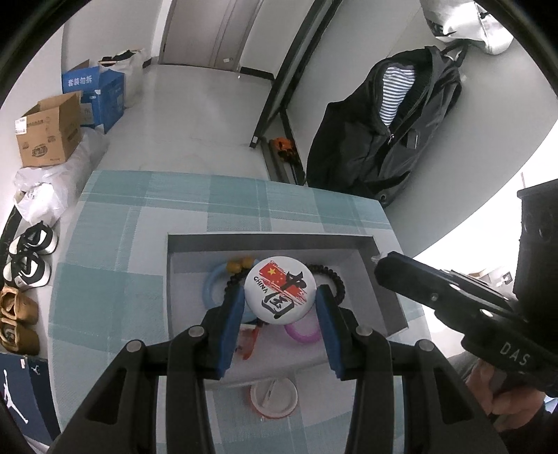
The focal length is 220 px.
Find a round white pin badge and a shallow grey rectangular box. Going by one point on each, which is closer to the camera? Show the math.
Round white pin badge: pixel (280, 294), depth ≈ 12.0 cm
Shallow grey rectangular box: pixel (387, 300), depth ≈ 17.4 cm
Comparison: 12.0 < 17.4
Closer to the camera: round white pin badge
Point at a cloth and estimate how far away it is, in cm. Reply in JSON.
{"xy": [146, 217], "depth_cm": 18.7}
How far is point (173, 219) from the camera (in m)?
0.199
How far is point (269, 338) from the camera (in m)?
0.168
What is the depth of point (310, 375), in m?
0.163
